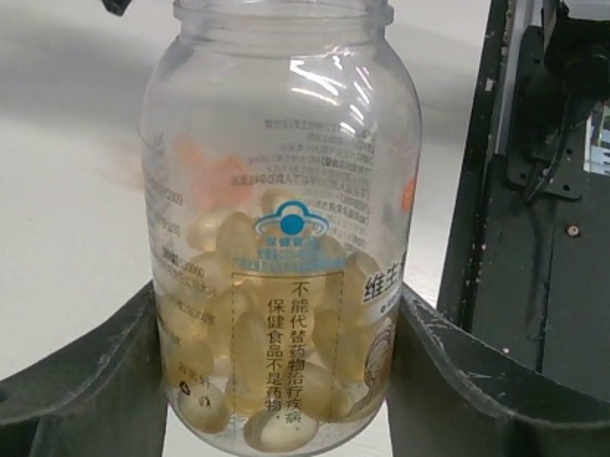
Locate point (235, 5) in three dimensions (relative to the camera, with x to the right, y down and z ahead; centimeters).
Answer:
(-1.0, -3.3, 8.4)

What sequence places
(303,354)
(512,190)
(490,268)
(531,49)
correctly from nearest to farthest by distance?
(303,354), (490,268), (512,190), (531,49)

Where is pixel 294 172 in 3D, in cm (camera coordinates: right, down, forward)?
(-0.2, -0.9, 9.1)

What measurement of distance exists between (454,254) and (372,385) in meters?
0.406

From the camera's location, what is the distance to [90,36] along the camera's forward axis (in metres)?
0.578

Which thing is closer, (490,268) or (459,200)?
(490,268)

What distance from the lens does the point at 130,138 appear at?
530 mm

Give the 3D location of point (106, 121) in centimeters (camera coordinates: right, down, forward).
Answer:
(-18.8, -10.2, 53.6)

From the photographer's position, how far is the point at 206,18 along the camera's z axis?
8.7cm

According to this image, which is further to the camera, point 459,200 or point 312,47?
point 459,200

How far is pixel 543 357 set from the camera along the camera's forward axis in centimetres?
46.5

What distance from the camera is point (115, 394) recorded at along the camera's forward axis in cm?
9.4

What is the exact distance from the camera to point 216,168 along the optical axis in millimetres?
91

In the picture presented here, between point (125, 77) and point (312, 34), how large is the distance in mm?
517

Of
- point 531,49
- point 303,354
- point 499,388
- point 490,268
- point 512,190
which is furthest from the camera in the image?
point 531,49

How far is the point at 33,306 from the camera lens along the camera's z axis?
0.458m

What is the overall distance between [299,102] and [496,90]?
0.556 metres

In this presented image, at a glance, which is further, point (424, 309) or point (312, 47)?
point (424, 309)

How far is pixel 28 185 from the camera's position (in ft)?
1.651

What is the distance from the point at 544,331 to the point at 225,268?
17.21 inches

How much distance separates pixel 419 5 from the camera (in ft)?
2.052

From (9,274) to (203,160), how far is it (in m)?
0.443
